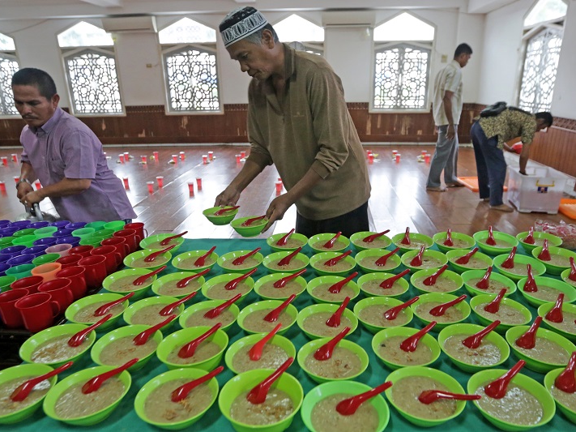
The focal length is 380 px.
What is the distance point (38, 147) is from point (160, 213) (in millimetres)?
2029

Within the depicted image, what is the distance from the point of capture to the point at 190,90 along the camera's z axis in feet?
26.1

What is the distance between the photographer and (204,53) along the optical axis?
7612 mm

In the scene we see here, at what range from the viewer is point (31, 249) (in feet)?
4.66

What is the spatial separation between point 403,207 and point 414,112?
426 centimetres

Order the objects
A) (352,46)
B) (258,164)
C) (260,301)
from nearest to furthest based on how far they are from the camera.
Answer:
1. (260,301)
2. (258,164)
3. (352,46)

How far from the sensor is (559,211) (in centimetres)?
371

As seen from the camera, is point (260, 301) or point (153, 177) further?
point (153, 177)

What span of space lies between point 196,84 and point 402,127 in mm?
4286

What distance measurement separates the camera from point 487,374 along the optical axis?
2.64 feet

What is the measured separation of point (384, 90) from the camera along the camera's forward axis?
7.53 m

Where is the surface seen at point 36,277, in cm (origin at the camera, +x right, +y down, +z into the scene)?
(-75, 18, 115)

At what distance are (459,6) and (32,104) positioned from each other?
286 inches

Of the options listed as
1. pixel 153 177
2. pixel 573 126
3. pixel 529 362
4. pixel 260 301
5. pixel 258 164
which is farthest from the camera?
pixel 153 177

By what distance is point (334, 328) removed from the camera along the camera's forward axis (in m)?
0.98

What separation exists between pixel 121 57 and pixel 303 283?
8051 mm

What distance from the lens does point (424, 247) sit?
140 centimetres

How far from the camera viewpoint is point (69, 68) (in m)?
7.90

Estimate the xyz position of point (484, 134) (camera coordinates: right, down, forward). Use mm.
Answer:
(1883, -783, 3668)

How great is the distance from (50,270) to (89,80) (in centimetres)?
812

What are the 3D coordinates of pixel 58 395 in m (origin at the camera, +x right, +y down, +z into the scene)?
(-0.47, 0.37, 0.79)

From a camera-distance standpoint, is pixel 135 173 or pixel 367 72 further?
pixel 367 72

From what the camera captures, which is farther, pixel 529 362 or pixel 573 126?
pixel 573 126
